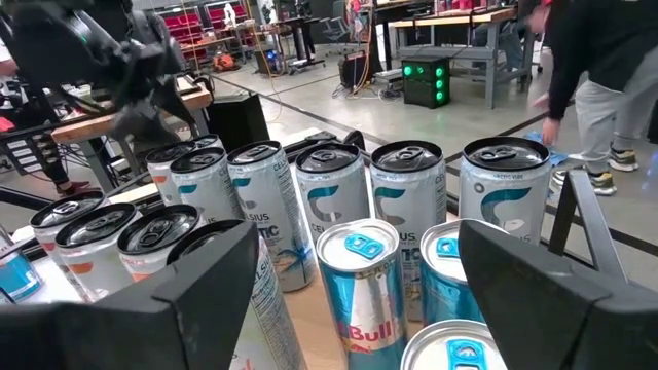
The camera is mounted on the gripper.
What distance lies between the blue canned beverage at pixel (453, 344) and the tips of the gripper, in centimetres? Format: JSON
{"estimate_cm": 6.8}

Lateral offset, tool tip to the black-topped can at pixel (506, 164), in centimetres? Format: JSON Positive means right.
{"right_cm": 10.2}

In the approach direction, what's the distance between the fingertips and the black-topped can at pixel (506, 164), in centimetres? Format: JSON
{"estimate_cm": 10.6}

